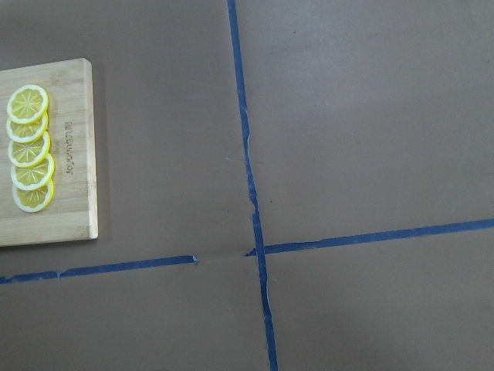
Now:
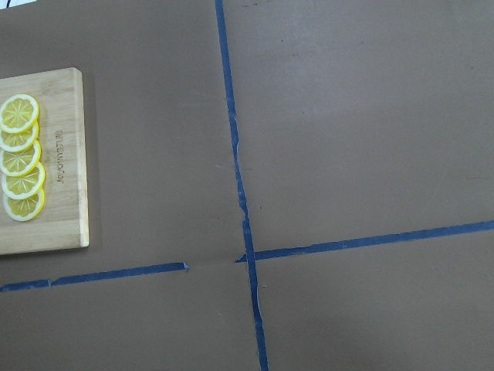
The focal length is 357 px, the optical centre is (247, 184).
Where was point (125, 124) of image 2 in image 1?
[135, 116]
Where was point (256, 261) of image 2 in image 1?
[266, 255]
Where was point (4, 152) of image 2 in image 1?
[13, 143]
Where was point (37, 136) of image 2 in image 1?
[46, 127]
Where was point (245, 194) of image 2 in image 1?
[256, 187]
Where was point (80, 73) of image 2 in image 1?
[90, 63]
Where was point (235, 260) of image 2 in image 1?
[244, 254]
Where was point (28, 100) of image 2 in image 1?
[37, 91]
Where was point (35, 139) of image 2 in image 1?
[45, 130]
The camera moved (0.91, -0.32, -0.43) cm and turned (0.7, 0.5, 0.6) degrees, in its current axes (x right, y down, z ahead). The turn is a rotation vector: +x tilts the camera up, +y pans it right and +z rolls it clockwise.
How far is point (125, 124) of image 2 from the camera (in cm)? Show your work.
In image 1: (135, 116)
Lens distortion: small
With the camera's turn undone = (135, 116) rotated by (-0.7, -0.5, -0.6) degrees = (131, 122)
Disparity in x = 131 - 125 = 6 px, too small to triangulate
Estimated depth: about 48.0 cm
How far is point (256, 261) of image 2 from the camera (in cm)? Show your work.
In image 1: (266, 255)
Lens distortion: small
With the camera's turn undone = (266, 255) rotated by (-0.7, -0.5, -0.6) degrees = (264, 259)
Disparity in x = 264 - 256 = 8 px, too small to triangulate
Estimated depth: about 43.7 cm
